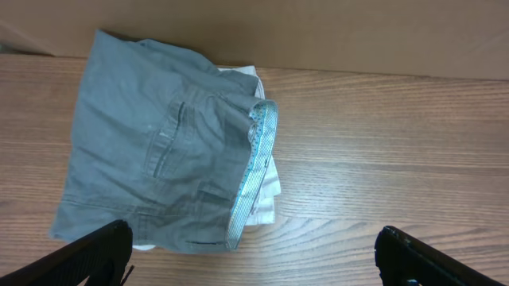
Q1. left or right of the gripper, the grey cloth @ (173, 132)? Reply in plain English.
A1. Left.

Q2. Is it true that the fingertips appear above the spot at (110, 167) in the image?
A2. No.

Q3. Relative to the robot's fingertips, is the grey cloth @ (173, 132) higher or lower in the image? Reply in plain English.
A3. The grey cloth @ (173, 132) is higher in the image.

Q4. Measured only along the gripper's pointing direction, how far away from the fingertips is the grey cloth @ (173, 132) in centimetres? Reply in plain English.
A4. 25.8cm more.

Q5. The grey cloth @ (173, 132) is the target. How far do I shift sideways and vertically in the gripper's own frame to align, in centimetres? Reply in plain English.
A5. Move the gripper 11.3cm left and 7.2cm down.

